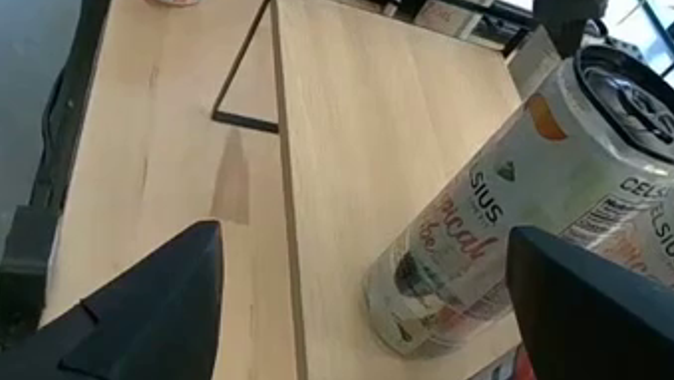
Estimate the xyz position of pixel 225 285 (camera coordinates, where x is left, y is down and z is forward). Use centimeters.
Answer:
(7.9, 6.7, 46.0)

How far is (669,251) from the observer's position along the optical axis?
279 mm

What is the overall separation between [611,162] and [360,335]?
0.483 feet

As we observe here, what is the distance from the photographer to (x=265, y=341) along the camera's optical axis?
44.9 centimetres

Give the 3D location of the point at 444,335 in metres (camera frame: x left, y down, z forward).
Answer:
(-0.047, 0.063, 0.288)

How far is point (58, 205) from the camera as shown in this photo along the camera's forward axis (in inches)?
17.01

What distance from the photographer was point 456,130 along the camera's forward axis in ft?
1.422

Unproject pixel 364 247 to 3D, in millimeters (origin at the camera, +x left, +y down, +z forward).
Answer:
(-14, 29, 338)

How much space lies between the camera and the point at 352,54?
1.417ft

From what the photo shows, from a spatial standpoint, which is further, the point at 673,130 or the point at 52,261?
the point at 52,261

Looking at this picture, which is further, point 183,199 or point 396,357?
point 183,199

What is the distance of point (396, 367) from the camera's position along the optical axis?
302mm

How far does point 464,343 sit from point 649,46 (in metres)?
3.513

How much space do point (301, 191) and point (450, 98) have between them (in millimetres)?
160

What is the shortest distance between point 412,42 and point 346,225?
0.192 m

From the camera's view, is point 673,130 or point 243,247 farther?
point 243,247

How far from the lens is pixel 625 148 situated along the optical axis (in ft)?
0.662

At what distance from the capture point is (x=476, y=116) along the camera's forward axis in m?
0.454

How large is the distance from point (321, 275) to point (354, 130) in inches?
4.27

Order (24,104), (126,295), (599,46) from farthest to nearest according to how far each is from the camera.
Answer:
(24,104), (599,46), (126,295)

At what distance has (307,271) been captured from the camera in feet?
1.028

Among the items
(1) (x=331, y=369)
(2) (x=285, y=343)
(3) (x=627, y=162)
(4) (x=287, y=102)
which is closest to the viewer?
(3) (x=627, y=162)
